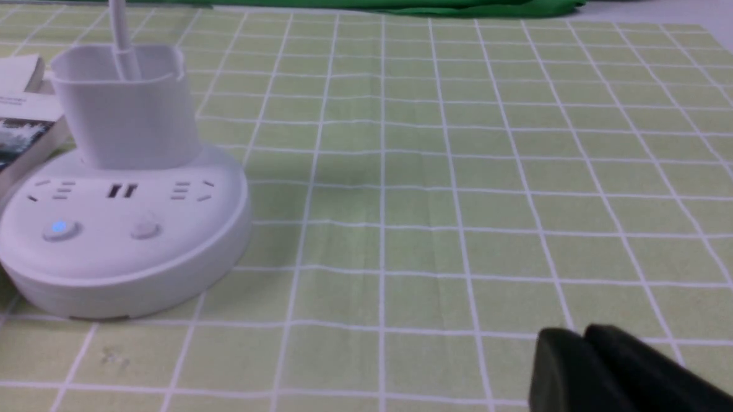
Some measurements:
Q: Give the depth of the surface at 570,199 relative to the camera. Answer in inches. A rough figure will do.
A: 15 in.
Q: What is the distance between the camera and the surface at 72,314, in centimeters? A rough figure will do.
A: 28 cm.
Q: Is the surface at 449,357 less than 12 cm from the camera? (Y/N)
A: N.
